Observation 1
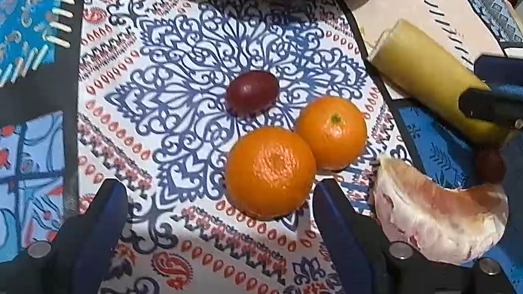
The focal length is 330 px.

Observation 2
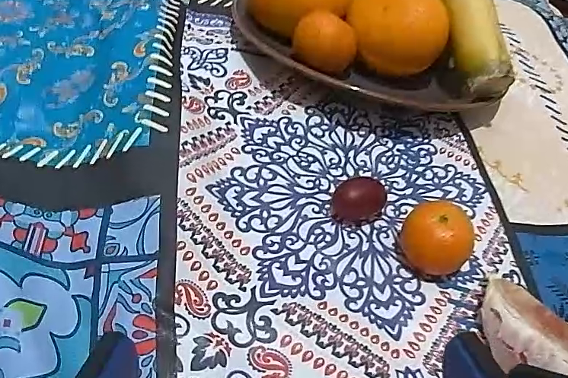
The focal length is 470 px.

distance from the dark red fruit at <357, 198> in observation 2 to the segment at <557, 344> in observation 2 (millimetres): 111
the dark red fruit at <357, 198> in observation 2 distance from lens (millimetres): 212
